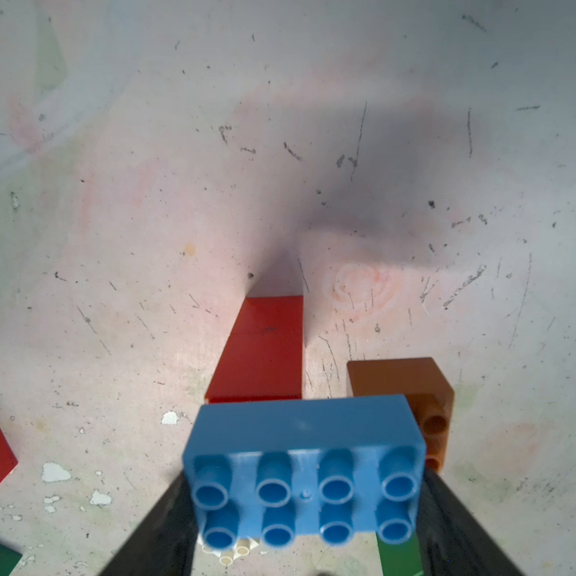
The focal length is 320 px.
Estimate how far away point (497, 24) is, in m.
0.132
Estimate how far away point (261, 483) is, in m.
0.077
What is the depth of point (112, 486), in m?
0.233
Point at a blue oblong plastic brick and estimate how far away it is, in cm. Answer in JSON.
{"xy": [340, 450], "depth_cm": 8.0}
